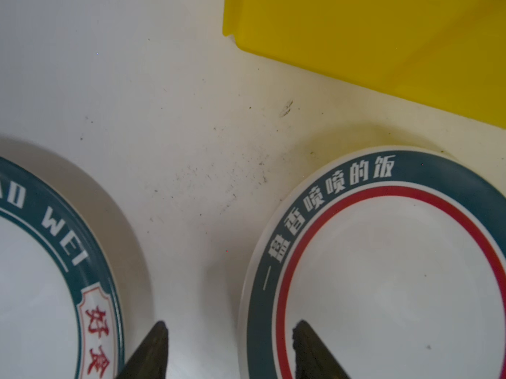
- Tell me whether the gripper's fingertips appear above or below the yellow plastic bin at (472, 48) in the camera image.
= below
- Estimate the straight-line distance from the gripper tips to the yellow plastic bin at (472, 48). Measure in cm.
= 16
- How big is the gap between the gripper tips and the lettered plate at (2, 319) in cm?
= 11
